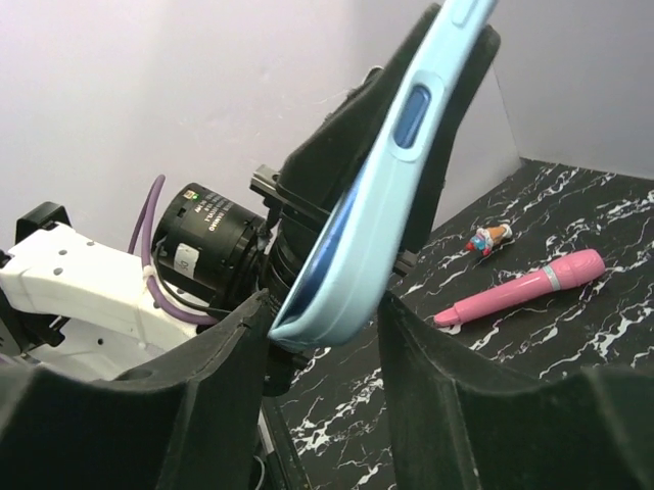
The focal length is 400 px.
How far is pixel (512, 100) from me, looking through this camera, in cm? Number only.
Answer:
82
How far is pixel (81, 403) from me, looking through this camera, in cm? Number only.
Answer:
4
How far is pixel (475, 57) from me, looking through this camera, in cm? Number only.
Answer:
11
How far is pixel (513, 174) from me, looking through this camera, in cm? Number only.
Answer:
85
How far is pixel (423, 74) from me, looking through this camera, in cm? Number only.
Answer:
9
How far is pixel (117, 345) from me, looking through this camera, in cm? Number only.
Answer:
39
